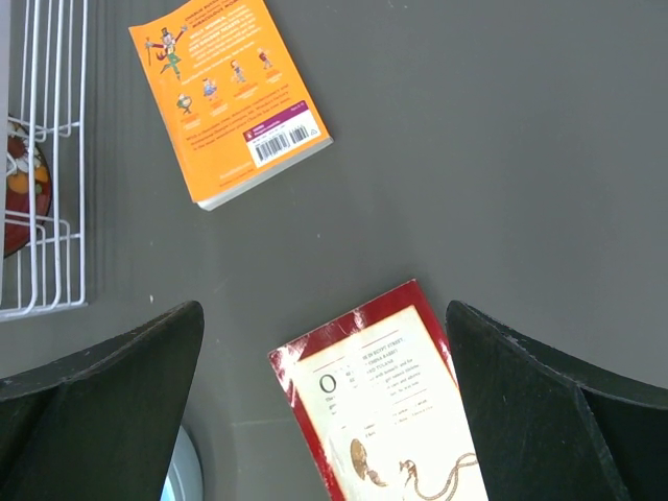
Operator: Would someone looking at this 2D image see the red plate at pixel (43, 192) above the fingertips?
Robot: yes
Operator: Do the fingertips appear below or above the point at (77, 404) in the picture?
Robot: above
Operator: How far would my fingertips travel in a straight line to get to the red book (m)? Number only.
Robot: 0.173
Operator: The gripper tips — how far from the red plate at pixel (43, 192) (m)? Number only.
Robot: 0.363
